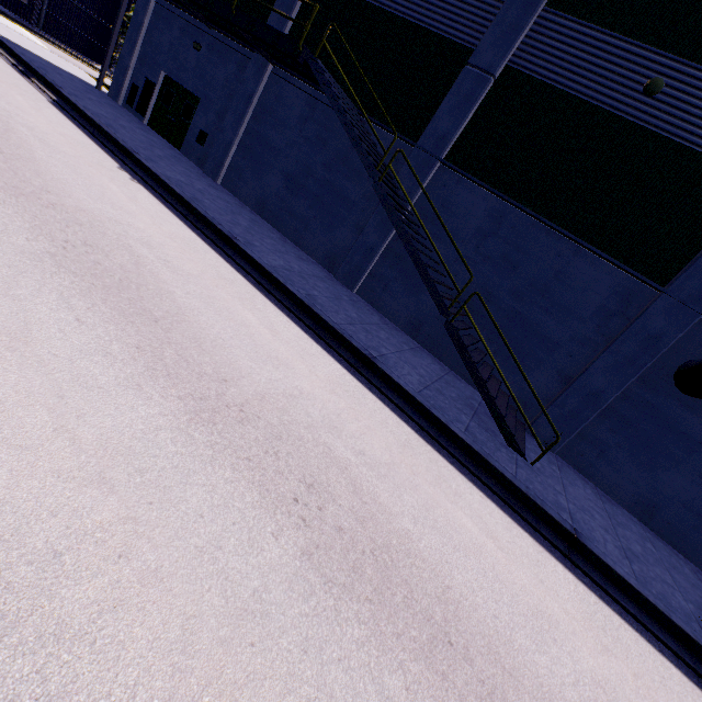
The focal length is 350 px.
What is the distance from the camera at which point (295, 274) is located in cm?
996

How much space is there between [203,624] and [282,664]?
61 cm

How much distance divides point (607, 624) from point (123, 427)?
22.5 ft

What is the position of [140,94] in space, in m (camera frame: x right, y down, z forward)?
(-9.97, -12.15, 16.66)

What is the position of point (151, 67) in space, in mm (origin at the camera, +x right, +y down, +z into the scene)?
(-9226, -13140, 16266)

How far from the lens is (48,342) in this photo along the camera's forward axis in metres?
3.48

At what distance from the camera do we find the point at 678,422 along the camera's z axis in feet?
29.4

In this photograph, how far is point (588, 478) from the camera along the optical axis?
9898 millimetres

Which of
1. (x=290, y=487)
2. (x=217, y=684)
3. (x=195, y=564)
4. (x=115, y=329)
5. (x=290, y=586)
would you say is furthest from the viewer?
(x=115, y=329)

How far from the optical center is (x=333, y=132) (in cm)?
1252

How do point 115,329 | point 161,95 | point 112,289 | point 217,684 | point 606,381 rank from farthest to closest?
point 161,95 > point 606,381 > point 112,289 > point 115,329 > point 217,684

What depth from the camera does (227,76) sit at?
47.2 ft

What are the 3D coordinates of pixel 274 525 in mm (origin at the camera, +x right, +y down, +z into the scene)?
(-705, 1619, 3248)

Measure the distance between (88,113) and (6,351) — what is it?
12.8 m

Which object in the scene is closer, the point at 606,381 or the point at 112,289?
the point at 112,289

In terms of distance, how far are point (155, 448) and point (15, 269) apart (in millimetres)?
2913

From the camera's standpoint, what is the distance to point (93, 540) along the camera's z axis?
7.75 ft

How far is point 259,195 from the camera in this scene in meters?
14.1

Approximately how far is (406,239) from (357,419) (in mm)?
5288

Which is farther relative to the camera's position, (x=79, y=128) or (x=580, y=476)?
(x=79, y=128)

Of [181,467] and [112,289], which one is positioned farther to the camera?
[112,289]

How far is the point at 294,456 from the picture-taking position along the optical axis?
4.16 meters

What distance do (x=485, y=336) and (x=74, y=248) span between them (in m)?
10.0
